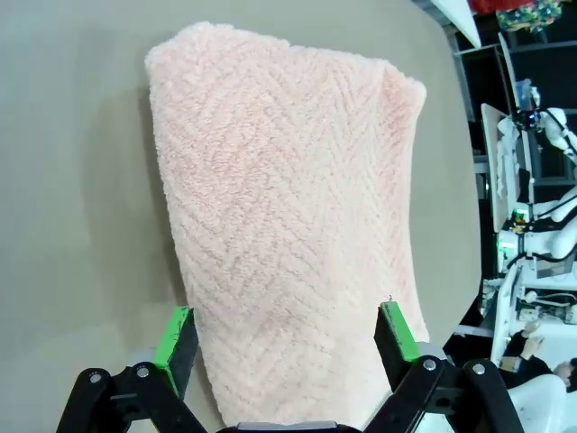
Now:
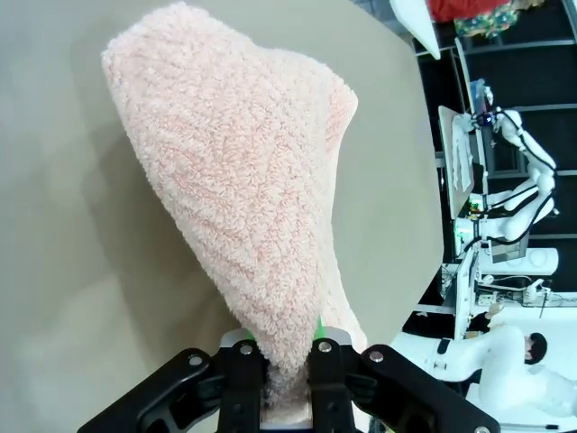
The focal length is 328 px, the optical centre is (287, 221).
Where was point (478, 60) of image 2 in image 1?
[524, 60]
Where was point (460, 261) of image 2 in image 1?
[503, 276]
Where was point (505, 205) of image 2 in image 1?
[552, 215]
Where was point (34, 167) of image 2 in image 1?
out of view
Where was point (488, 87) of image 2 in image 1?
[534, 88]
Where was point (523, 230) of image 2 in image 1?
[571, 247]
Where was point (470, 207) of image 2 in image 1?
[515, 217]
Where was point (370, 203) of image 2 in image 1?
hidden
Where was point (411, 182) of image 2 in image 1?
[438, 196]
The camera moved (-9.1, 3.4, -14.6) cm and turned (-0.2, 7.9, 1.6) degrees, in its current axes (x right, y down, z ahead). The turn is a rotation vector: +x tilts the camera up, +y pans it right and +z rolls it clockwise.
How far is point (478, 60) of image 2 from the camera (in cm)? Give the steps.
Match in image 1: (524, 60)
Lens distortion: too large to triangulate
Depth ≈ 330.2 cm
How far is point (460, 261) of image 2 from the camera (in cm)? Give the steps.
Match in image 1: (503, 276)
Lens distortion: too large to triangulate
Depth ≈ 174.2 cm
